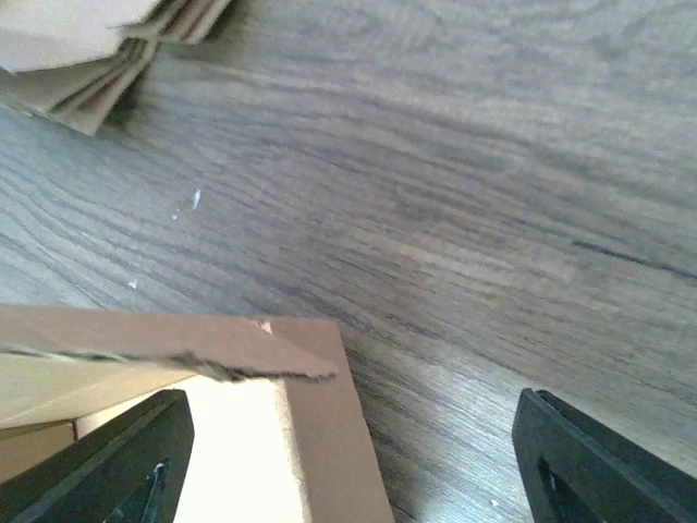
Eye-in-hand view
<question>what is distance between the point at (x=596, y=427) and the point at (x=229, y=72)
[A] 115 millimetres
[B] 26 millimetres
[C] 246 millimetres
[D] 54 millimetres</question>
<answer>C</answer>
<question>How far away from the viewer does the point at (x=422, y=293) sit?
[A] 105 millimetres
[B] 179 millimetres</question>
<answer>B</answer>
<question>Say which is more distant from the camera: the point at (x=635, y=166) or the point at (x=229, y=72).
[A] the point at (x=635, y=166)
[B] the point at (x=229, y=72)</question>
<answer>B</answer>
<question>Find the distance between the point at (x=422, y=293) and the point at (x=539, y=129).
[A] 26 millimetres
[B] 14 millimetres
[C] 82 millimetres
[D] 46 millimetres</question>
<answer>C</answer>
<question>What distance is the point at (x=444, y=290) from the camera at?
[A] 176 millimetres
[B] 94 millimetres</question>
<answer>A</answer>
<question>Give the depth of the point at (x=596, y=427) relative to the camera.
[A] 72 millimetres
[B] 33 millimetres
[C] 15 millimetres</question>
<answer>A</answer>
